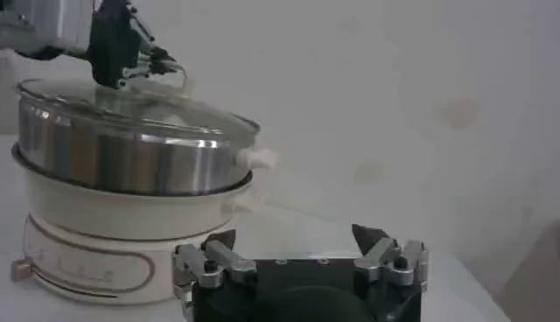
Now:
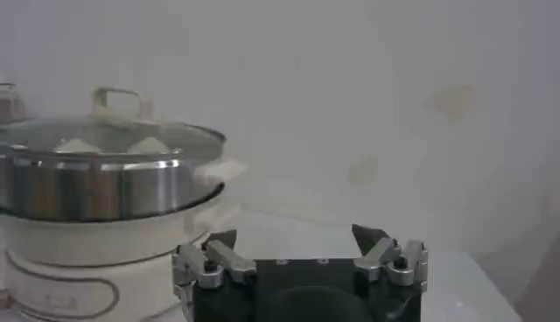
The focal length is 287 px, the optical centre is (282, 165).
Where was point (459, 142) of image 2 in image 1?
[460, 153]
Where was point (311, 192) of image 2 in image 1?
[315, 186]
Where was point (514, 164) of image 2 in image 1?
[506, 178]
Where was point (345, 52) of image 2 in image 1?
[366, 55]
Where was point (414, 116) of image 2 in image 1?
[423, 124]
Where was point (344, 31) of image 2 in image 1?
[368, 35]
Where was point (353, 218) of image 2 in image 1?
[353, 215]
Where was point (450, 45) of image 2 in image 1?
[464, 61]
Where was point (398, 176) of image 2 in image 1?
[401, 179]
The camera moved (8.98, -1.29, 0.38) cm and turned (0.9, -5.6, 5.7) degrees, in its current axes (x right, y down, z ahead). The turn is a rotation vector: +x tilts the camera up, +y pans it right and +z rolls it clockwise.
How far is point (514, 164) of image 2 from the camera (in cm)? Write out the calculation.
In image 1: (506, 178)
Lens distortion: small
With the camera's turn undone = (506, 178) rotated by (-0.9, 5.6, -5.7) degrees = (556, 158)
Parallax in x = 556 - 514 = 42 px
Pixels from centre = 556 - 282 = 274 px
Depth = (focal length * move right - pixels from centre * move ahead) / parallax = (287 * 8.98 - 274 * 0.38) / 42 = (2577.26 - 104.12) / 42 = 2473.14 / 42 = 58.9 cm
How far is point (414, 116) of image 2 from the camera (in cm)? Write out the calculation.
In image 1: (423, 124)
Lens distortion: small
With the camera's turn undone = (423, 124) rotated by (-0.9, 5.6, -5.7) degrees = (454, 111)
Parallax in x = 454 - 414 = 40 px
Pixels from centre = 454 - 282 = 172 px
Depth = (focal length * move right - pixels from centre * move ahead) / parallax = (287 * 8.98 - 172 * 0.38) / 40 = (2577.26 - 65.36) / 40 = 2511.9 / 40 = 62.8 cm
